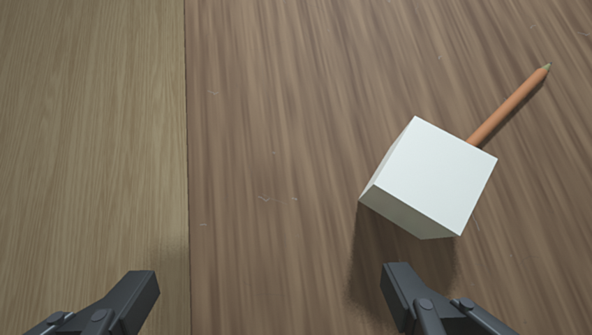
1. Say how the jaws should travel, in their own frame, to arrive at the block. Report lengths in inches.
right by 3.2 inches / up by 1.4 inches / forward by 1.1 inches
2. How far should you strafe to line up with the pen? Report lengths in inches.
right by 6.6 inches
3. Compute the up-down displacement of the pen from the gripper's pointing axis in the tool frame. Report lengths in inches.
up by 2.5 inches
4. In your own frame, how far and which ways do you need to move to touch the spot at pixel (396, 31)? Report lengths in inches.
right by 4.0 inches / up by 4.6 inches / forward by 6.0 inches
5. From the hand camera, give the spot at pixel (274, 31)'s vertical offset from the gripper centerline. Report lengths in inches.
up by 4.6 inches
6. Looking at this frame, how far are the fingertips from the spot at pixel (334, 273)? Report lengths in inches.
about 2.4 inches
